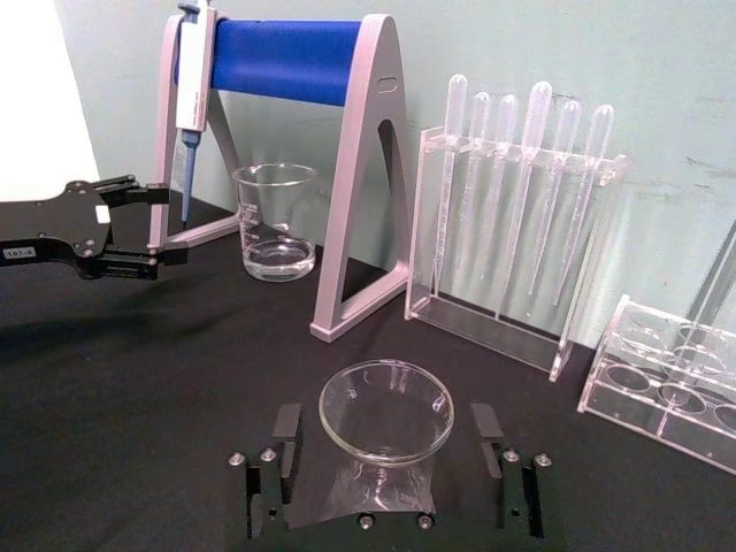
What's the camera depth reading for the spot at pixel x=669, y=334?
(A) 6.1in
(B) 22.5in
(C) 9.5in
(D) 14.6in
D
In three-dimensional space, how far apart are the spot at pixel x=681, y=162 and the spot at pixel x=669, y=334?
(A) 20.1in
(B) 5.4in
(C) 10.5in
B
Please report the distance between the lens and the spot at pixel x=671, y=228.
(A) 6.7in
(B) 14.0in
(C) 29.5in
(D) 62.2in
B
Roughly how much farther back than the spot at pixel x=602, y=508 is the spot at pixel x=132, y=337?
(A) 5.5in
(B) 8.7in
A
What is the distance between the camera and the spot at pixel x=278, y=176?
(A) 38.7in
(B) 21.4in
B
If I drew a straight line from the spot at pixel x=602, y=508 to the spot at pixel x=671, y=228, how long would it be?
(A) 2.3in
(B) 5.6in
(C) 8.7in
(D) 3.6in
C
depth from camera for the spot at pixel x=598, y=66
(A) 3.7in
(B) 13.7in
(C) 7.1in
B
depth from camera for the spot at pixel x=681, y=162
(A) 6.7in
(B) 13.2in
B
